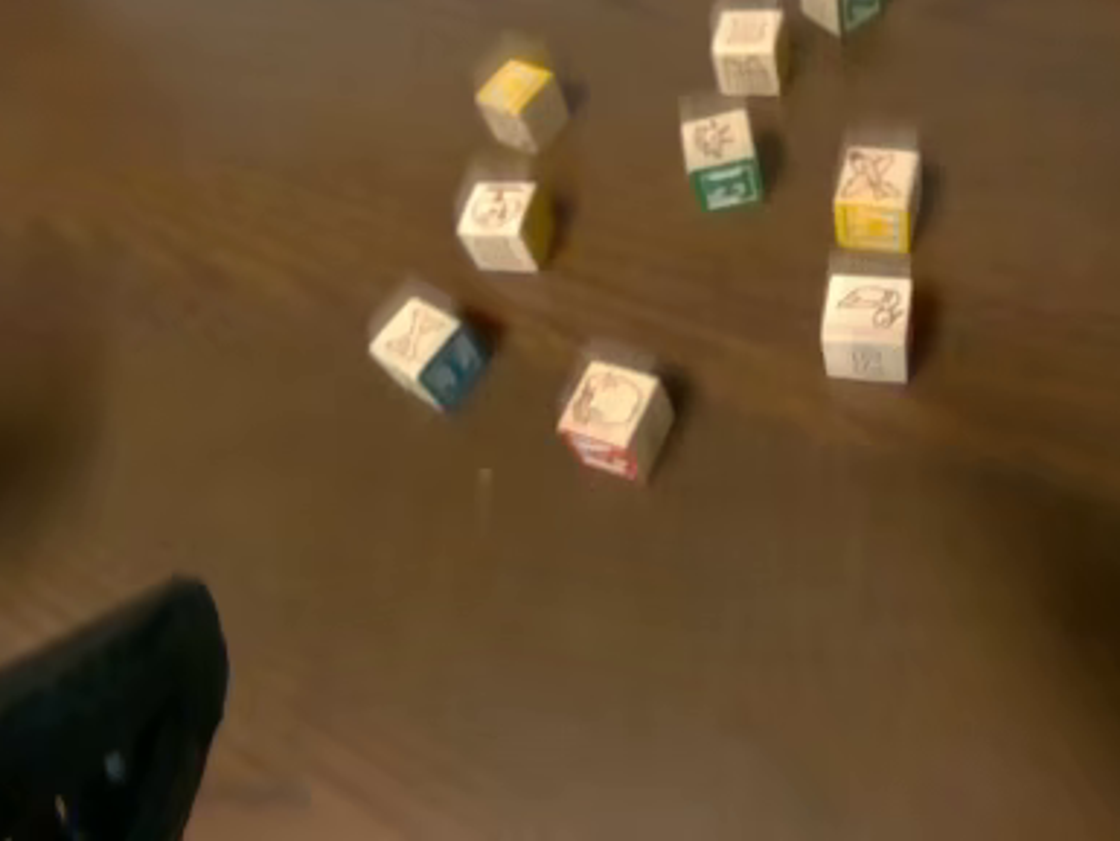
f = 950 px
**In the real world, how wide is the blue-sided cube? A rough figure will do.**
Just about 5 cm.

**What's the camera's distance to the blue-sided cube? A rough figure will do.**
I'd estimate 38 cm.

